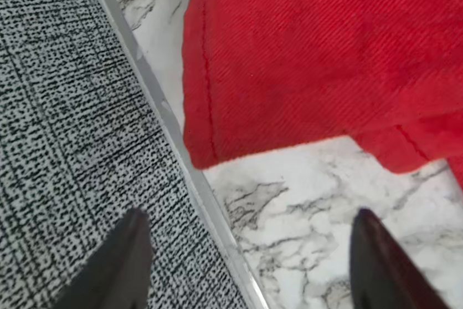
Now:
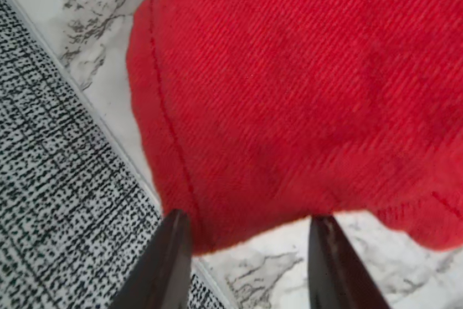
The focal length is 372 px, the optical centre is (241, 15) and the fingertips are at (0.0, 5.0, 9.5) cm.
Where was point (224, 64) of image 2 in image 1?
[254, 22]
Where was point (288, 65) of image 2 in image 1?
[301, 27]
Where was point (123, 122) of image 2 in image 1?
[163, 58]
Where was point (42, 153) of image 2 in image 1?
[89, 85]
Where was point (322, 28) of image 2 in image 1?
[330, 2]
